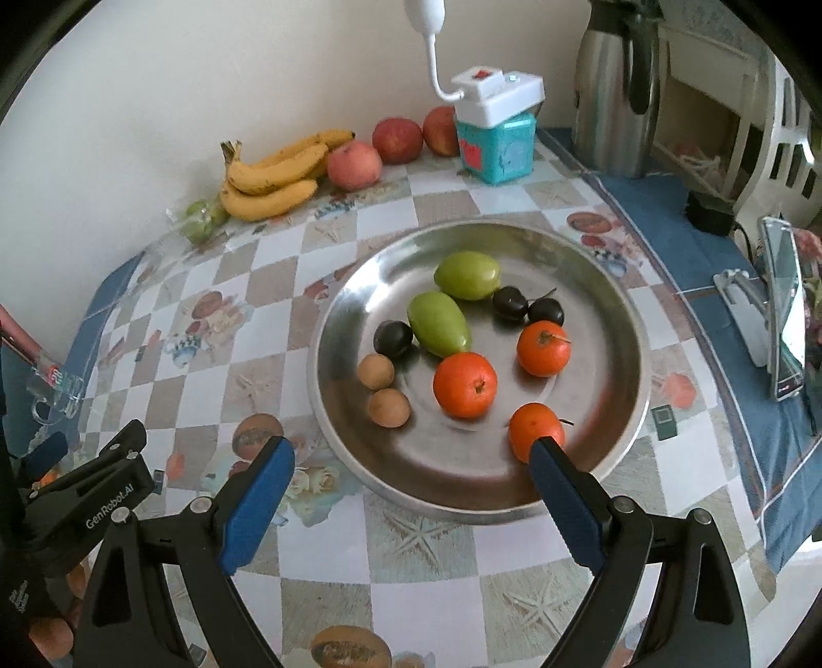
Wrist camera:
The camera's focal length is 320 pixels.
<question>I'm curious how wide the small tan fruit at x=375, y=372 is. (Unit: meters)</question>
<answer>about 0.025 m</answer>
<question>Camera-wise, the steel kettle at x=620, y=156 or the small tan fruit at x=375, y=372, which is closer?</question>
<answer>the small tan fruit</answer>
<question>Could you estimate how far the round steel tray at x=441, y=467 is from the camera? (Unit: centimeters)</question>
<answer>about 18.7 cm</answer>
